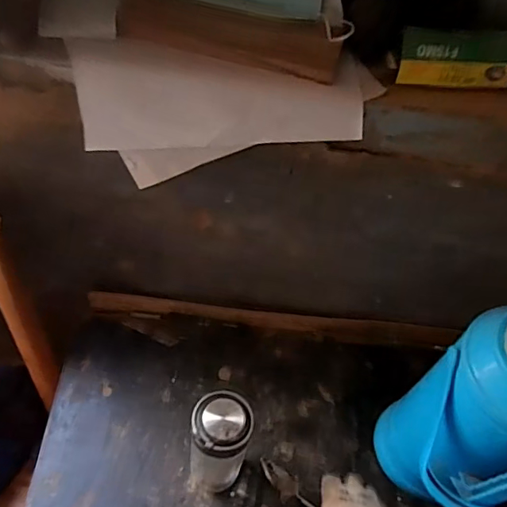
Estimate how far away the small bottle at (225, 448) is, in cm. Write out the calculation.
Edges: (224, 390), (221, 493)
Real span ~ 12.8 cm
Span in pixels = sqrt((224 - 221)**2 + (493 - 390)**2) = 103 px
Focal length ~ 480 px
Depth = focal length * real span / span in pixels = 480 * 12.8 / 103 = 59.7 cm
